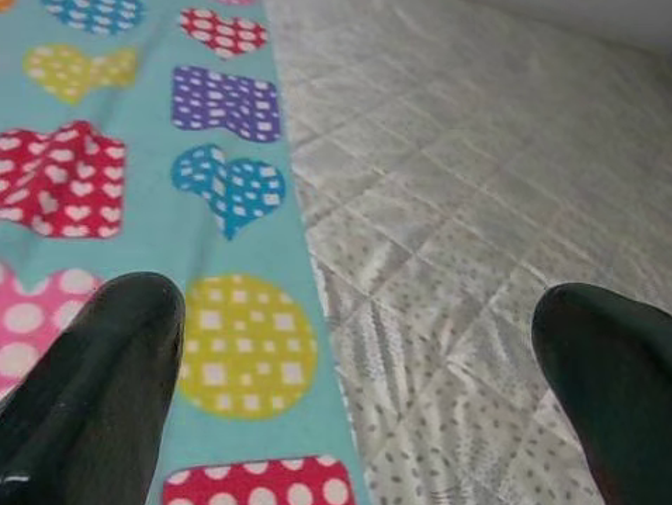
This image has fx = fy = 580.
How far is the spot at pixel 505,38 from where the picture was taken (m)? Depth: 0.851 m.
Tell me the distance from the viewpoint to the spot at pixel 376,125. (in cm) About 54.7 cm from the camera.
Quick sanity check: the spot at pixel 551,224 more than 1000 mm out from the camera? No
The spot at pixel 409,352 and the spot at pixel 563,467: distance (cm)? 11.3 cm or so.
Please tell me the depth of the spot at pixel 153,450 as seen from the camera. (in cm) Close to 8.8 cm.
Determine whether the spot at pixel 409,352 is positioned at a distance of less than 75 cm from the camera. Yes
